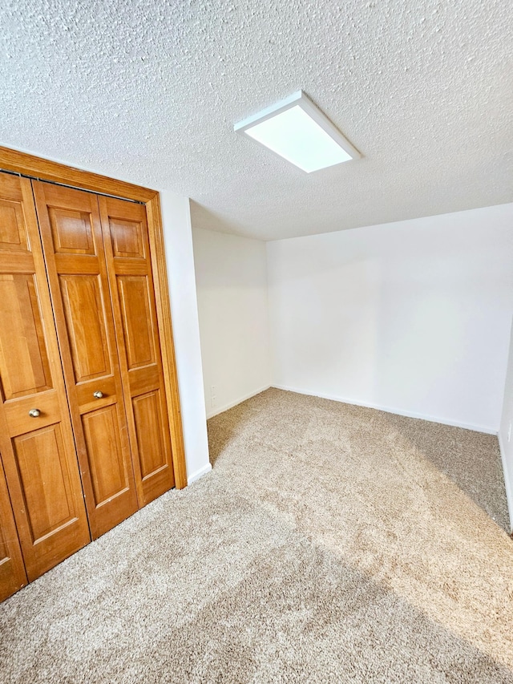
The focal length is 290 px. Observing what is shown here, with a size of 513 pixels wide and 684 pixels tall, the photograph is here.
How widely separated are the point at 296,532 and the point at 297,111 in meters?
2.19

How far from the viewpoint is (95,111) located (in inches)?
42.0

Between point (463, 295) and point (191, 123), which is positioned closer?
point (191, 123)

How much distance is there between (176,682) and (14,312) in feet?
5.69

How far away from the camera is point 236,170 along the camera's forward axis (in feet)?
5.34

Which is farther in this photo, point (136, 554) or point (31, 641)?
point (136, 554)

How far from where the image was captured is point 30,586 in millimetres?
1503

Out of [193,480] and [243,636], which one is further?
[193,480]

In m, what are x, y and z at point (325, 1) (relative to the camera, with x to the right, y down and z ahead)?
(0.17, -0.83, 0.70)

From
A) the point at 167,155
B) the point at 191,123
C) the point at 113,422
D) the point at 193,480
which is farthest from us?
the point at 193,480

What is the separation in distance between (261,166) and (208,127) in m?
0.45

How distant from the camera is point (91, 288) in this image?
5.49ft

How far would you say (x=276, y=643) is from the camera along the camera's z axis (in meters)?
1.22

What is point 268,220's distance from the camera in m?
2.78

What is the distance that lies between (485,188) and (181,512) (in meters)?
3.17

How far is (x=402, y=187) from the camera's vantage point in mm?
2000

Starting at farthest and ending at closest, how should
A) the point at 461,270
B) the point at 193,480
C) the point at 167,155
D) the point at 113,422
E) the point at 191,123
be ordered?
the point at 461,270 → the point at 193,480 → the point at 113,422 → the point at 167,155 → the point at 191,123

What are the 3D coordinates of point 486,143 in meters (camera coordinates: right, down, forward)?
(1.12, -0.97, 1.40)

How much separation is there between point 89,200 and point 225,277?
1981mm

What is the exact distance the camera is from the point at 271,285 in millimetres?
4203

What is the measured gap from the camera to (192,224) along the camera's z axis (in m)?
2.88

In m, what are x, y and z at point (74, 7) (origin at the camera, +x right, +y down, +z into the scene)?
(-0.43, -0.79, 0.68)

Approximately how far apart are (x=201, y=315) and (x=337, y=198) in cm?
184
